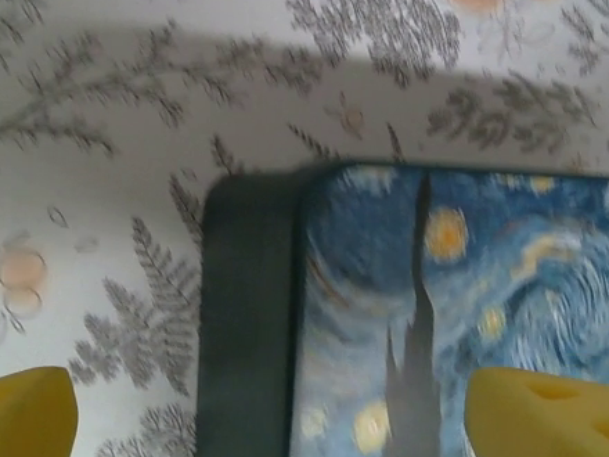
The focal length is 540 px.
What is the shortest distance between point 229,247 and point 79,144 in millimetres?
56

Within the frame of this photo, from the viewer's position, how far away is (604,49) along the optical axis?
269mm

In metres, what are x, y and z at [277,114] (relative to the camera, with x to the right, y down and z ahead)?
(-0.010, -0.041, 0.190)

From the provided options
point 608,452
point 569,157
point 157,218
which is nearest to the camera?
point 608,452

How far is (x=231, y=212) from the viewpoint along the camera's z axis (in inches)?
6.06

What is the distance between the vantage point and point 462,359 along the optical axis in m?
0.136

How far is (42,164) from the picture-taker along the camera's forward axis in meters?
0.156

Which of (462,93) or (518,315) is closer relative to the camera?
(518,315)

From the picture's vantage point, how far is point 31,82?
15.2 centimetres

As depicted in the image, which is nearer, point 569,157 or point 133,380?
point 133,380

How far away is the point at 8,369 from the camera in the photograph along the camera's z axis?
0.156m

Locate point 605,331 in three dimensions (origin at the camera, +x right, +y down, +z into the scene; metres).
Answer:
(0.087, 0.030, 0.161)

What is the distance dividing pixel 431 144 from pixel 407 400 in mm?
122

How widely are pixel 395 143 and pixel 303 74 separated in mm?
47

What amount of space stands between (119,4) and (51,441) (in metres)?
0.130

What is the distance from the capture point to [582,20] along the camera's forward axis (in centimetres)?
26.0

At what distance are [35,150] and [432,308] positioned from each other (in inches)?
4.72

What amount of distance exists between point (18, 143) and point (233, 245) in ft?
0.230

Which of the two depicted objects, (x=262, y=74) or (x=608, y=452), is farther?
(x=262, y=74)

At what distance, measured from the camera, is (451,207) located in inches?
5.15

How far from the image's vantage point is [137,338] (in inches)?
6.81

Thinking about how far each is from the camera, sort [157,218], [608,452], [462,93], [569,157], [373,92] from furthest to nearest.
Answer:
[569,157]
[462,93]
[373,92]
[157,218]
[608,452]

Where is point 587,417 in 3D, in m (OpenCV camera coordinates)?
(0.038, 0.025, 0.075)
